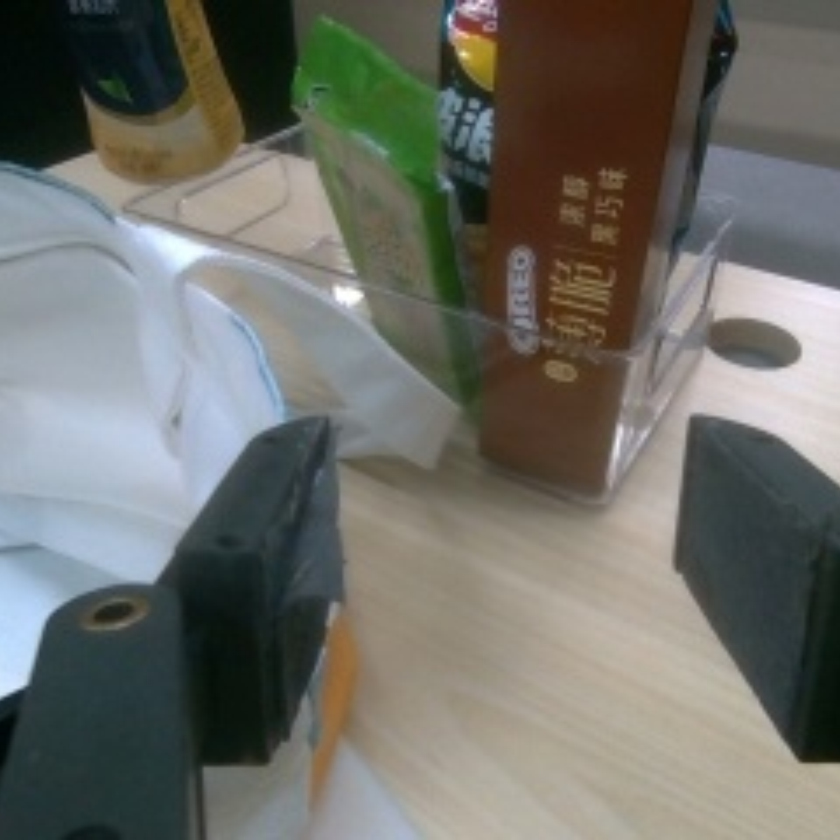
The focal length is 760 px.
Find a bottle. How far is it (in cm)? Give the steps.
Location: (155, 85)
Edges: (85, 98), (218, 66)
Apparent span = √((218 - 85)² + (98 - 66)²) = 137 px
True span ≈ 5.2 cm
Distance from the camera = focal length × true span / apparent span = 760 × 5.2 / 137 = 28.8 cm
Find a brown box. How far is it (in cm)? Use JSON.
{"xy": [603, 61], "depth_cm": 20.8}
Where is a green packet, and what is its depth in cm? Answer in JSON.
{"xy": [365, 106], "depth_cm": 26.7}
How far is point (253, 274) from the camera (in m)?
0.187
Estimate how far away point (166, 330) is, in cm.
20.3
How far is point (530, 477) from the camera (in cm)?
31.8
